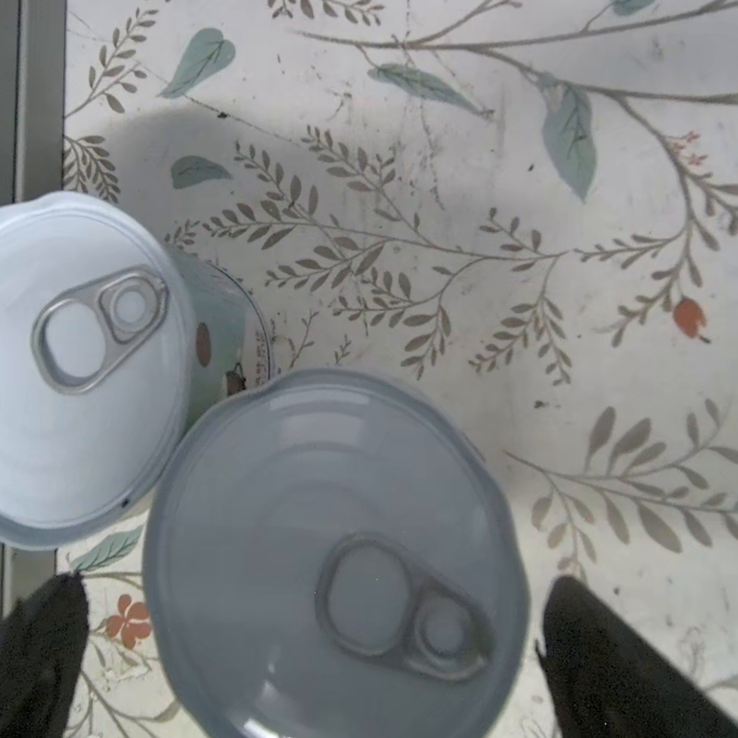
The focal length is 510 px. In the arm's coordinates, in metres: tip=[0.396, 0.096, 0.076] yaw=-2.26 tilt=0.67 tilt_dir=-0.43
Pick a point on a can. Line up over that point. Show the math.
Can: at (77, 341)
Where the gripper would land: (312, 598)
Error right in the image ≈ -0.054 m
Error up in the image ≈ 0.048 m
Image right, in the arm's axes = (cos(yaw), sin(yaw)) = (cos(-2.26), sin(-2.26)) = (-0.636, -0.772)
Image up, in the arm's axes = (-sin(yaw), cos(yaw)) = (0.772, -0.636)
Move = error right * image right + error up * image up = -0.054 * (-0.636, -0.772) + 0.048 * (0.772, -0.636) = (0.071, 0.011) m
Goal = tip + move = (0.396, 0.096) + (0.071, 0.011) = (0.467, 0.107) m
Length of the move = sqrt(0.071^2 + 0.011^2) = 0.072 m
Lined up before moving (within 0.02 m)? 0.072 >= 0.02, so no
